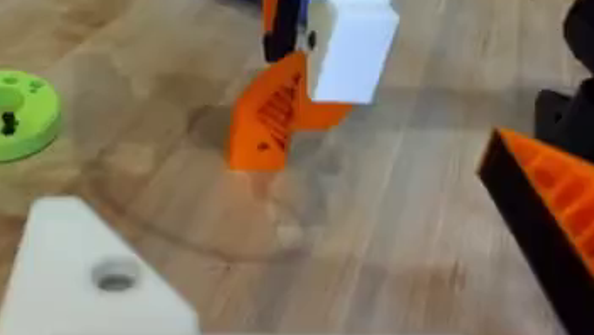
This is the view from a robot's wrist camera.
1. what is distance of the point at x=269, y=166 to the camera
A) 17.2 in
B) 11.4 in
A
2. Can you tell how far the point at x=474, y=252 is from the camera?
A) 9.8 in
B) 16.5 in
B
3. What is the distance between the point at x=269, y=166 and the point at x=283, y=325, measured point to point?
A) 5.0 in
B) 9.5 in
A
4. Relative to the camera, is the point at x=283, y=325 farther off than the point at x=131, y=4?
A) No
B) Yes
A
